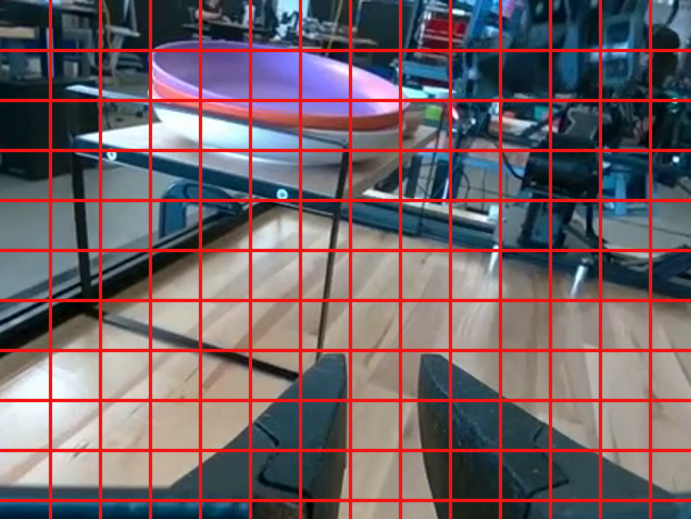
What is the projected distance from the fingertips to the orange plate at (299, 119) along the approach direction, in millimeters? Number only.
271

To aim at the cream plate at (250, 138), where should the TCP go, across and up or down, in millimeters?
66 left, 22 up

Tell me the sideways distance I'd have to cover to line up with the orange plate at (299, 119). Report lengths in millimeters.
36 left

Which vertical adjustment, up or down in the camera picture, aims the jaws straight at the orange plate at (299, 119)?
up

